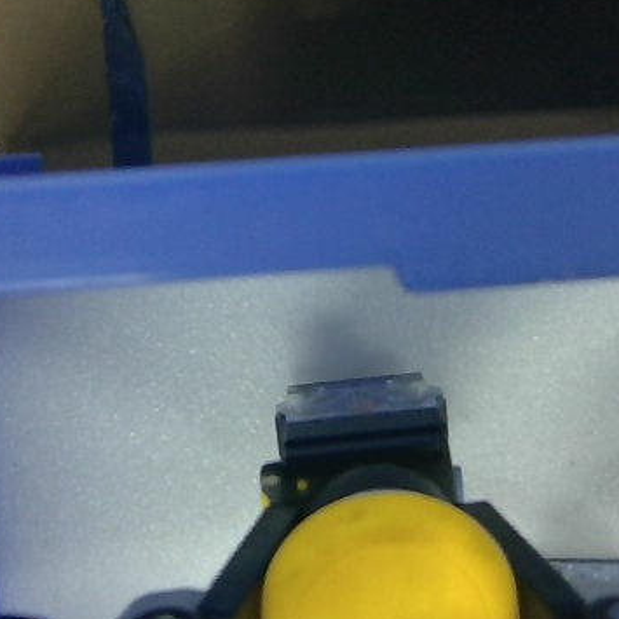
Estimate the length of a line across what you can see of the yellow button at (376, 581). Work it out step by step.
Actual size: about 3.9 cm
Opposite edges: (265, 581), (513, 581)
Size in the image = 513 - 265 = 248 px
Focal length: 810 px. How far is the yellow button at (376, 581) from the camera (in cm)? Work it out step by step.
Depth = focal length * actual size / size in the image = 810 * 3.9 / 248 = 12.7 cm
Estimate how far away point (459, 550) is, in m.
0.128
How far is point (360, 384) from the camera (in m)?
0.191
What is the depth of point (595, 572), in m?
0.203
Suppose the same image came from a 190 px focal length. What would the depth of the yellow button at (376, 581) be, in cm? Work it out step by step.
Depth = focal length * actual size / size in the image = 190 * 3.9 / 248 = 3.0 cm
